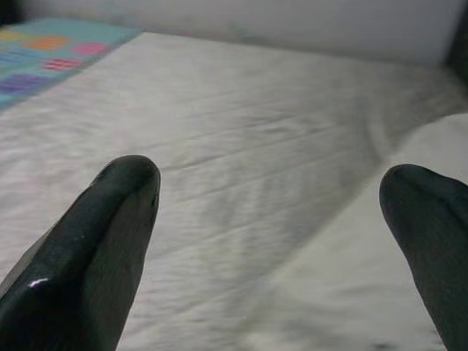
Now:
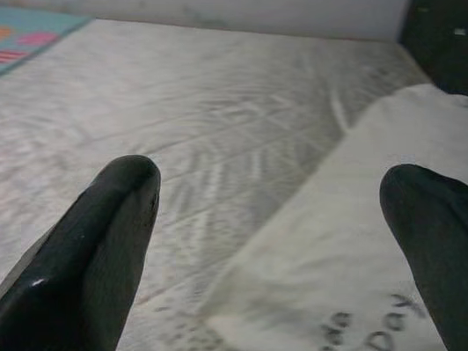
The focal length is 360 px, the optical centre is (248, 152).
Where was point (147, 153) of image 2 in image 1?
[188, 164]
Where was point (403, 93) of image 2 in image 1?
[447, 121]
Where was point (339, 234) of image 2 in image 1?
[379, 263]
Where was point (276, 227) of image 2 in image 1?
[315, 250]
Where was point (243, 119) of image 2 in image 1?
[282, 137]
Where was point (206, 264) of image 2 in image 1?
[242, 279]
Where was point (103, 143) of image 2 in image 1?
[147, 153]
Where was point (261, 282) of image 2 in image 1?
[299, 304]
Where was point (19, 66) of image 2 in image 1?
[74, 74]
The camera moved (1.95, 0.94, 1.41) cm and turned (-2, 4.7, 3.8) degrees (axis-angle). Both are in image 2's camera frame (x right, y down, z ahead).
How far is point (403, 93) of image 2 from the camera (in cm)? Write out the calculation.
In image 1: (447, 121)
Lens distortion: small
Without the rotation = (447, 121) rotated by (2, -4.7, -3.8) degrees = (408, 98)
Disparity in x = 408 - 403 = 5 px, too small to triangulate
Estimated depth ~ 71.5 cm
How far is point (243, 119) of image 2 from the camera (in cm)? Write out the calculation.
In image 1: (282, 137)
Lens distortion: small
Without the rotation = (282, 137) rotated by (2, -4.7, -3.8) degrees = (251, 123)
Disparity in x = 251 - 243 = 8 px, too small to triangulate
Estimated depth ~ 84.0 cm
